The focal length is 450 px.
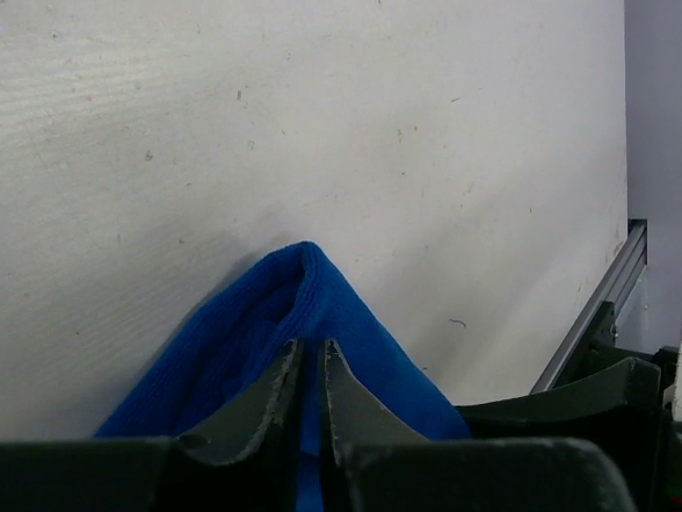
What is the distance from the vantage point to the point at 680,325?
27.70 inches

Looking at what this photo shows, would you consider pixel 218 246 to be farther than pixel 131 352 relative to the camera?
Yes

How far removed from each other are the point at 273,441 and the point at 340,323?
0.099 meters

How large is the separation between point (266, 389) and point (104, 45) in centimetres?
11.7

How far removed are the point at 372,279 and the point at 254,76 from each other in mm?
115

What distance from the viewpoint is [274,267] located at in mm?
173

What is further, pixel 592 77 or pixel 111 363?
pixel 592 77

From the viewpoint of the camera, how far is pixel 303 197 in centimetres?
20.1

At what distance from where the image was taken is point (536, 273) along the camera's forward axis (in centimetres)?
40.1

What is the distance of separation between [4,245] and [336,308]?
105 mm

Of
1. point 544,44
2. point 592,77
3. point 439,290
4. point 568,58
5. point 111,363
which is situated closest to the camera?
point 111,363

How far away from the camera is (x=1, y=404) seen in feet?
0.410

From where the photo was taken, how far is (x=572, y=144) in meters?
0.440

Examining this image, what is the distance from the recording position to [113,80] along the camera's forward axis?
0.463 ft

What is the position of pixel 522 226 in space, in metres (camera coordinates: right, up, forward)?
(0.149, 0.024, 0.372)

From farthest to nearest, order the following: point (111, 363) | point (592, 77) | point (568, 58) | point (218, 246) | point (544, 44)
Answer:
point (592, 77), point (568, 58), point (544, 44), point (218, 246), point (111, 363)

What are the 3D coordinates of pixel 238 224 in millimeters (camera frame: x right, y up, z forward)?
(-40, 12, 178)

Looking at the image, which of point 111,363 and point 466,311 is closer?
point 111,363

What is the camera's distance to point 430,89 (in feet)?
0.867

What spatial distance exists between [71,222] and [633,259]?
2.358 feet

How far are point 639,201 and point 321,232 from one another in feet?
2.104

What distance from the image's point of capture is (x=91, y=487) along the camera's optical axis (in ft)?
0.100

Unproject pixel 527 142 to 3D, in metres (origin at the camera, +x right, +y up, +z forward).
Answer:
(0.150, 0.091, 0.366)
